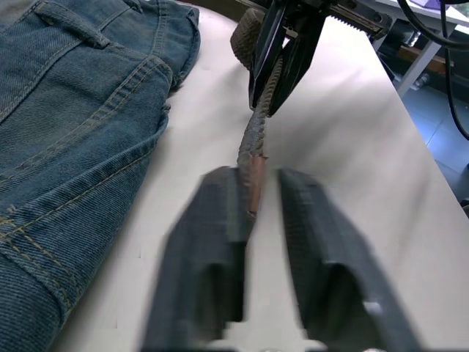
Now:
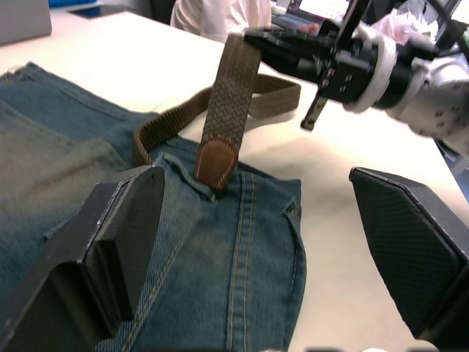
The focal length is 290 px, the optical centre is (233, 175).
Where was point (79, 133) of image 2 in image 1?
out of view
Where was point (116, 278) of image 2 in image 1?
on the gripper
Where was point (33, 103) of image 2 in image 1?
out of view
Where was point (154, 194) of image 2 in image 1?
on the gripper
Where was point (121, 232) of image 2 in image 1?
on the gripper
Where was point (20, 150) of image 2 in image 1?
out of view
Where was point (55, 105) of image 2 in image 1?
out of view
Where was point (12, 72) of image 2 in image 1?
out of view
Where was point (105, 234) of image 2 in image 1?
on the gripper
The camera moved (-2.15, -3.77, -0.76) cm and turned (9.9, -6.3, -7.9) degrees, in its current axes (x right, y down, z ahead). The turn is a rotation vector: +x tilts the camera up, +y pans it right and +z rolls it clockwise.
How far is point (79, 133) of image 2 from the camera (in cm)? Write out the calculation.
Match in image 1: out of view, so can't triangulate
Depth: about 27.1 cm
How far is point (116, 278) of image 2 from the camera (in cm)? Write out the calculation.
Match in image 1: it moves with the camera, so can't triangulate
Depth: about 6.4 cm
